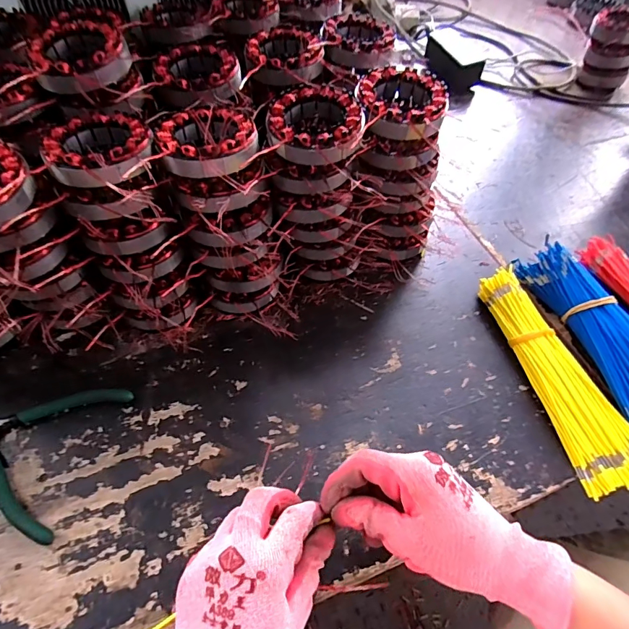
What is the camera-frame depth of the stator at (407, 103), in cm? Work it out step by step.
Edges: (355, 94), (448, 94)
Actual size across the view ≈ 9.0 cm
Size in pixels = 448 - 355 = 93 px
Focal length ≈ 420 px
Depth = focal length * actual size / size in pixels = 420 * 9.0 / 93 = 40.6 cm
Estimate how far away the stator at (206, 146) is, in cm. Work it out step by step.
Edges: (155, 140), (258, 140)
Actual size across the view ≈ 9.0 cm
Size in pixels = 258 - 155 = 103 px
Depth = focal length * actual size / size in pixels = 420 * 9.0 / 103 = 36.7 cm
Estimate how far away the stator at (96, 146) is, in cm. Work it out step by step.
Edges: (40, 151), (152, 149)
Actual size across the view ≈ 9.5 cm
Size in pixels = sqrt((152 - 40)^2 + (151 - 149)^2) = 112 px
Depth = focal length * actual size / size in pixels = 420 * 9.5 / 112 = 35.6 cm
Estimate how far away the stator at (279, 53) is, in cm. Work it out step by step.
Edges: (243, 54), (323, 54)
Actual size across the view ≈ 9.1 cm
Size in pixels = 323 - 243 = 80 px
Depth = focal length * actual size / size in pixels = 420 * 9.1 / 80 = 47.8 cm
